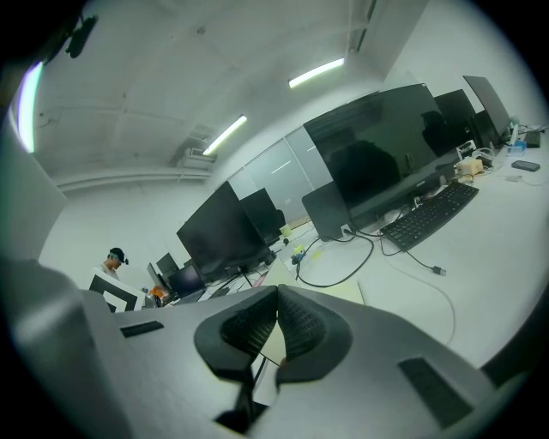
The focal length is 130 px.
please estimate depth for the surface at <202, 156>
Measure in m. Roughly 2.95 metres from the viewpoint.
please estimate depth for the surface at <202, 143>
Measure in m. Roughly 2.96 metres from the viewpoint.
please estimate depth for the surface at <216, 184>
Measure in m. Roughly 3.56 metres from the viewpoint.
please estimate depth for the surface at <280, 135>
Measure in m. Roughly 2.84 metres from the viewpoint.
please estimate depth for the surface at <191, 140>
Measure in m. Roughly 2.64 metres from the viewpoint.
